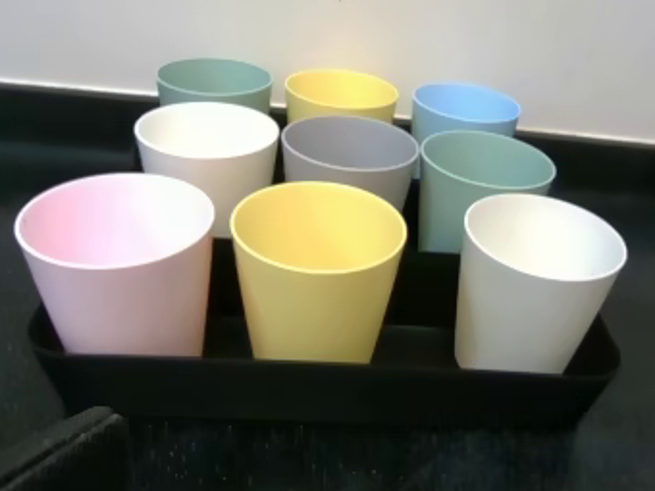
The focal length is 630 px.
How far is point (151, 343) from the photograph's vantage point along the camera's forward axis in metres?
0.276

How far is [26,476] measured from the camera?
7.8cm

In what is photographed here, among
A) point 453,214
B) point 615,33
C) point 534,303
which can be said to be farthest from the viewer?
point 615,33

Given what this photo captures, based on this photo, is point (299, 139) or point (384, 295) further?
point (299, 139)

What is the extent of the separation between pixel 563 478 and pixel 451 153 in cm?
21.5

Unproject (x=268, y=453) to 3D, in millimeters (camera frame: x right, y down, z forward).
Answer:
(-26, 95, 285)

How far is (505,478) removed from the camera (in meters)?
0.279

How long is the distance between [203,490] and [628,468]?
0.201 meters

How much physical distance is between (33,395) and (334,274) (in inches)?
6.42

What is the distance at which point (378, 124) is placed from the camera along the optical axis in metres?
0.408

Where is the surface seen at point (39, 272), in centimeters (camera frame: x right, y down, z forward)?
(-11.2, 1.1, 25.8)

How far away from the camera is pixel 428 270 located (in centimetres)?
34.7

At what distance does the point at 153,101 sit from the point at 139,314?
315 millimetres

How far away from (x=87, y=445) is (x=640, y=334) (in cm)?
37.7

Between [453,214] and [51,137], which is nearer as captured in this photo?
[453,214]

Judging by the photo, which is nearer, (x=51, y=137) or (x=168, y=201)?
(x=168, y=201)

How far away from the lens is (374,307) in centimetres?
27.5

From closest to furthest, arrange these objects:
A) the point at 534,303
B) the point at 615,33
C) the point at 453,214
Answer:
the point at 534,303 → the point at 453,214 → the point at 615,33

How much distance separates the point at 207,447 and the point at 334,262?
10.9cm

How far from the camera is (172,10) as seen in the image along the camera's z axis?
0.510m

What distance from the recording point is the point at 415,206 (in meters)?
0.407

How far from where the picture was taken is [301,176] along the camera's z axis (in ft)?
1.182

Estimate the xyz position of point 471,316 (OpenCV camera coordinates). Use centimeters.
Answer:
(7.0, 3.4, 29.4)
